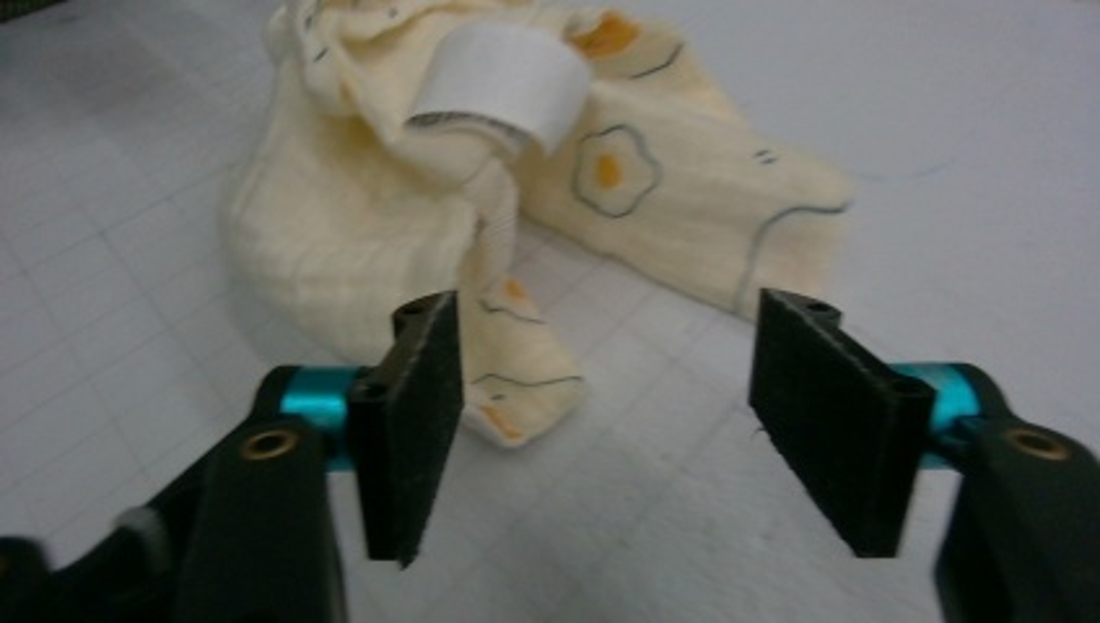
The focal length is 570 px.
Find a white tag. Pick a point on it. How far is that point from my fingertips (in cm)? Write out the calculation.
Where the fingertips would meet: pixel (594, 343), depth ~ 11.2 cm
White tag: pixel (507, 84), depth ~ 14.1 cm
Ahead = object depth - fingertip depth = 14.1 - 11.2 = 2.9 cm
Right of the fingertips ~ -1.9 cm
Down from the fingertips ~ -6.3 cm
Straight-line distance = sqrt(ahead**2 + right**2 + down**2) = sqrt(2.9**2 + (-1.9)**2 + (-6.3)**2) = 7.2 cm
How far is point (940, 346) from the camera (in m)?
0.161
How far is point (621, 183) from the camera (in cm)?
17.0
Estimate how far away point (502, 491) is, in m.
0.138
